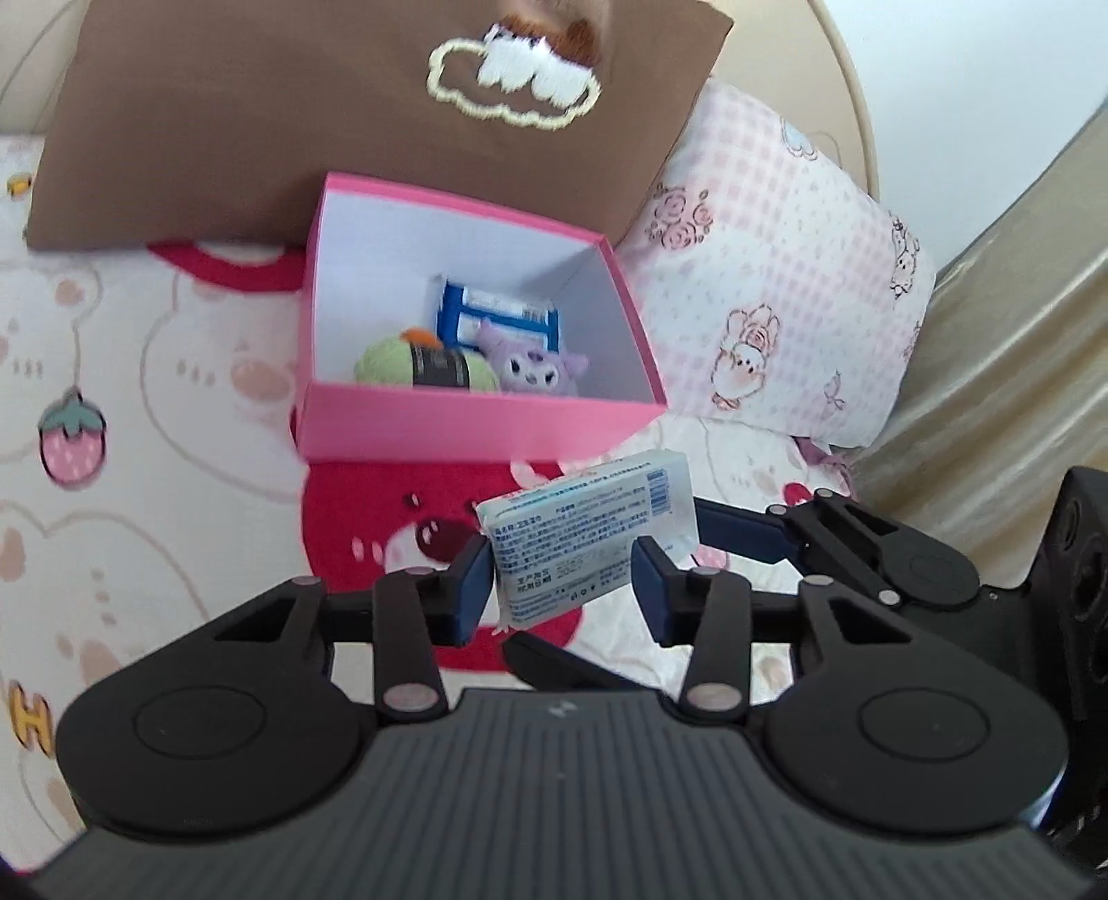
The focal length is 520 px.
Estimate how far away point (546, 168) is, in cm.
43.0
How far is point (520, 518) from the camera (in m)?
0.15
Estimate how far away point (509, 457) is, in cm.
43.5
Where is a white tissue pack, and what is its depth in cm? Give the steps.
Pixel: (589, 534)
Edge pixels: (572, 476), (610, 591)
Span in pixels = √((610 - 572)² + (591 - 476)²) = 121 px
Physical span ≈ 3.9 cm
Distance = focal length · physical span / span in pixels = 520 · 3.9 / 121 = 16.8 cm
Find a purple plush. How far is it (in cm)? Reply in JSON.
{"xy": [534, 364], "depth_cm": 45.0}
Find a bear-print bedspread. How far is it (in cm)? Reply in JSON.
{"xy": [174, 430], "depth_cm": 29.8}
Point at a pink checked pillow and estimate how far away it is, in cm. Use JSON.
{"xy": [776, 291], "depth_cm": 57.8}
